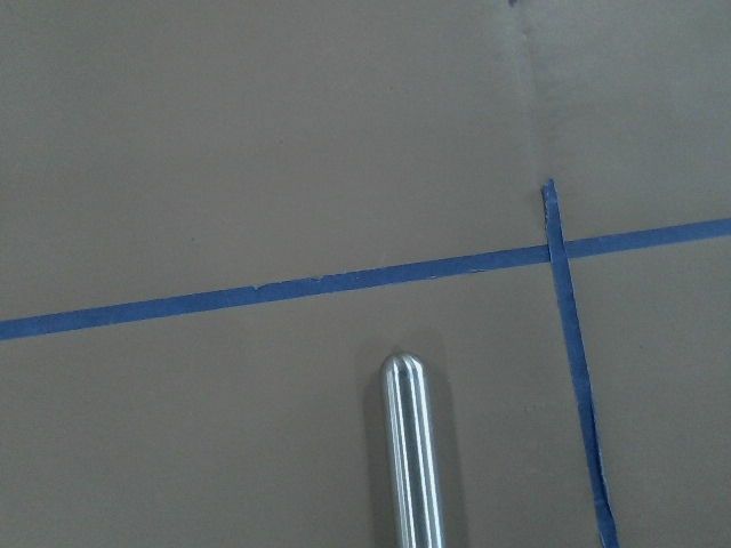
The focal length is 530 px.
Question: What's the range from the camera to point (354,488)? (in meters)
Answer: The depth is 0.276 meters.

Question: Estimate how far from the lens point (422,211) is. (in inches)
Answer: 11.5 inches.

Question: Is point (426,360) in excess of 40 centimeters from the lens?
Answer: nope

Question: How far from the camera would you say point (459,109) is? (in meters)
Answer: About 0.299 meters.

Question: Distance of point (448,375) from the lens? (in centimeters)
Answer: 28.5 centimeters from the camera.

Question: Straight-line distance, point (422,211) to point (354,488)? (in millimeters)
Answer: roughly 151 millimeters

